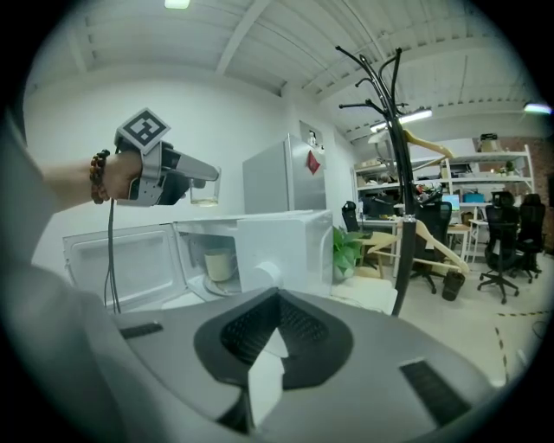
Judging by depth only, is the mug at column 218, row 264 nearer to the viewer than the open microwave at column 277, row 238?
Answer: No.
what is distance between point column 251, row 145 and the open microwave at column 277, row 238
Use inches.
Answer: 53.6
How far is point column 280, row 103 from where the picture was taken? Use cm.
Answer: 147.2
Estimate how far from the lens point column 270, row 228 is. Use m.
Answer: 0.147
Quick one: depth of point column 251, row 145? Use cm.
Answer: 122.4
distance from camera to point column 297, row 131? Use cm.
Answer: 137.1
